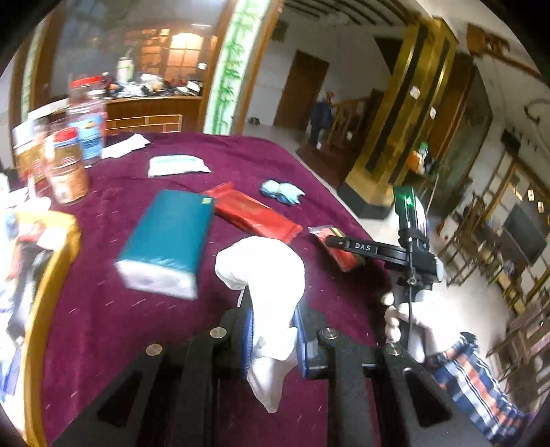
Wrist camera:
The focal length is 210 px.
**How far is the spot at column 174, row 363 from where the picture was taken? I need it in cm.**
roughly 6.4 centimeters

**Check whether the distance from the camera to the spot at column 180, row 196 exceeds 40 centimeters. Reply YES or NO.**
NO

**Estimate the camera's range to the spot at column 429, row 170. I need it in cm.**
roughly 200.8 centimeters

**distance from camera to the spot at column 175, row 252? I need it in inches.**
roughly 8.0 inches

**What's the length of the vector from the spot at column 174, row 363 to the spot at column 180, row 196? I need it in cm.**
roughly 25.4 centimeters

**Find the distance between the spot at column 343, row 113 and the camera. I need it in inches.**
roughly 110.3 inches

